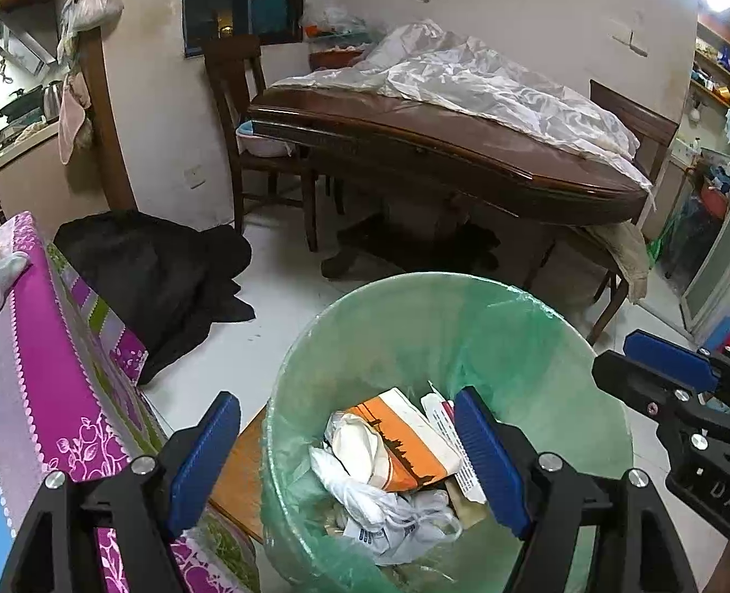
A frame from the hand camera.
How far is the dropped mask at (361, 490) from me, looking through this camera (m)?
Approximately 0.19 m
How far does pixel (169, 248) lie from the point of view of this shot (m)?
Approximately 1.14 m
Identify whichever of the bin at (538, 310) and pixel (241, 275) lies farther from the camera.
Pixel (241, 275)
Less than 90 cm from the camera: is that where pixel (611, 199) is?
Yes
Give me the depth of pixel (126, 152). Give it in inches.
Approximately 39 in
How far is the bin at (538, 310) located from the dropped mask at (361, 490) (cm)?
Approximately 18 cm
